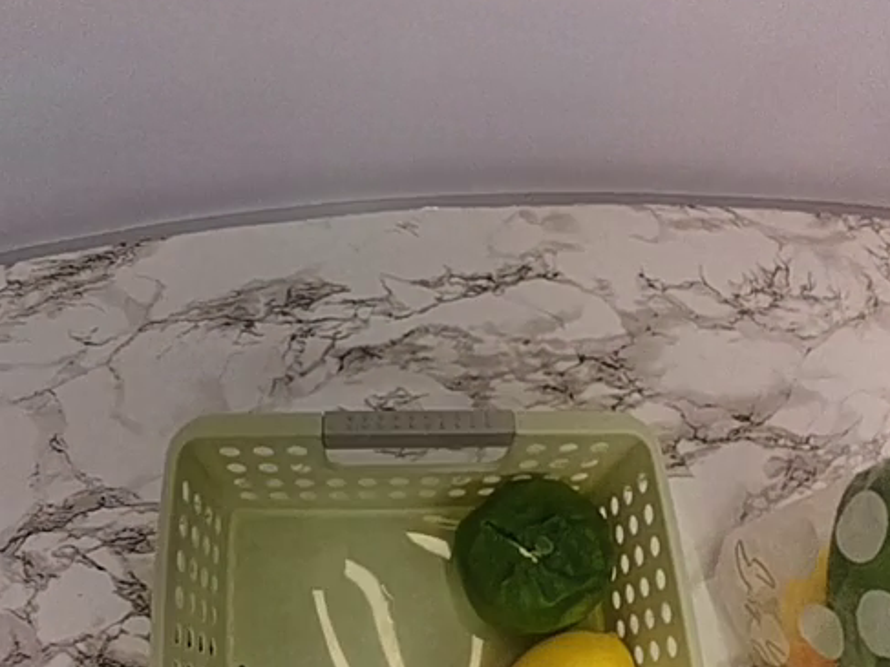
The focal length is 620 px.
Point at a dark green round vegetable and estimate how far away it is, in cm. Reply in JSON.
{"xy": [530, 550], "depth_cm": 25.9}
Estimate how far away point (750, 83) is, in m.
0.402
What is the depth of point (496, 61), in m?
0.356
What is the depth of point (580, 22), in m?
0.340
